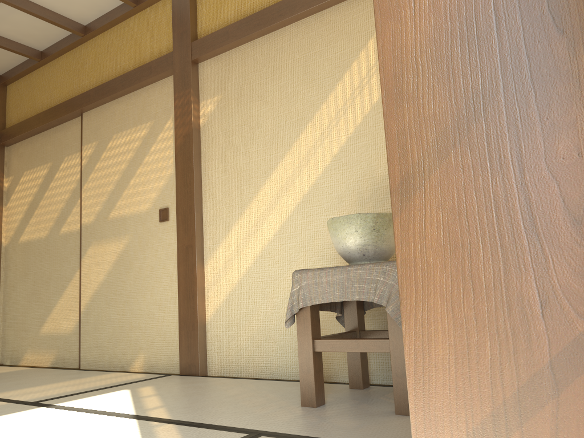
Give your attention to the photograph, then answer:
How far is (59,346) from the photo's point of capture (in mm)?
4461

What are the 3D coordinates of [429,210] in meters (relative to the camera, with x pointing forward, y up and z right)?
(0.45, 0.01, 0.12)

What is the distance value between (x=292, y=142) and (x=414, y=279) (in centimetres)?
278

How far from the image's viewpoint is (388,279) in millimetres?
2007

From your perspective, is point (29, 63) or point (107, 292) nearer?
point (107, 292)

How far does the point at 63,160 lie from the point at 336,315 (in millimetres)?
3201

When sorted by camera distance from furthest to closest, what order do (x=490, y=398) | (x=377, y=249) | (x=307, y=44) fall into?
(x=307, y=44) → (x=377, y=249) → (x=490, y=398)

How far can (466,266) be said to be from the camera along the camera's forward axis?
0.42m

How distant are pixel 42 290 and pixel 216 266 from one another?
2.22 metres

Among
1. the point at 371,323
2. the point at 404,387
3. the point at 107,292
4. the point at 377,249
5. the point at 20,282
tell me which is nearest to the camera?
the point at 404,387

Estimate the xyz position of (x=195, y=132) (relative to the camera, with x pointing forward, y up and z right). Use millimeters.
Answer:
(3619, 622, -688)

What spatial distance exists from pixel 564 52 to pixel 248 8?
342cm

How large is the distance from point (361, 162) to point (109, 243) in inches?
91.9

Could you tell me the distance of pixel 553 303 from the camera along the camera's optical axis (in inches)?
15.1

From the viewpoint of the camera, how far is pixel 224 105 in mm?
3545

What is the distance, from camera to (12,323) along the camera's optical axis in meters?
4.95

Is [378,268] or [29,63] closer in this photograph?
[378,268]

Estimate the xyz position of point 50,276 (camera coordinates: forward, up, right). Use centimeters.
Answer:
(465, -53, -222)

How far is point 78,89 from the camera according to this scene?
4.63m

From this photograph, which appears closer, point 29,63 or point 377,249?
point 377,249

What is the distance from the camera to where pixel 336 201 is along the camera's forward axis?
295 cm

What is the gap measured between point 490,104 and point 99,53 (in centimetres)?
468

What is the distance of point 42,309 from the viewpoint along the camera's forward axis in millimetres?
4666
